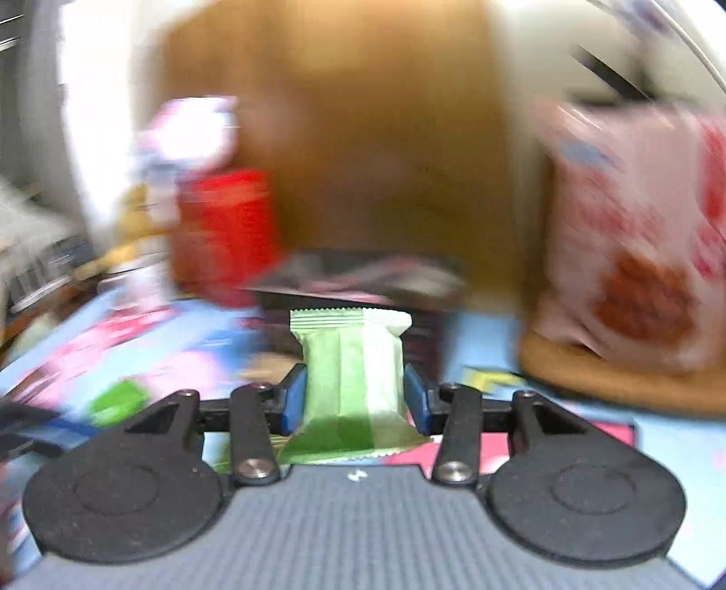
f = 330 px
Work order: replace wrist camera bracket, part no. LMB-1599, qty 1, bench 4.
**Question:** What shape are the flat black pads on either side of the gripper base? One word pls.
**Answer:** Round

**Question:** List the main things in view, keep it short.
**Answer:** Gripper, green packet, dark box, red object, pink bag, brown panel

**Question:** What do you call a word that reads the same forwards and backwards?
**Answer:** It's called a palindrome.

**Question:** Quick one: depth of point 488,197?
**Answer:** Around 37.3 centimetres.

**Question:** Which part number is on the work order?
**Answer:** LMB-1599

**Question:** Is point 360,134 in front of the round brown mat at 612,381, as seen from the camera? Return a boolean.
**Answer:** false

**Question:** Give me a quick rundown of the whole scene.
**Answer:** A gripper is holding a small green packet over a table with a colorful printed covering. Behind it, out of focus, are a dark box, a red object and a large pink bag. A brown panel stands at the back.

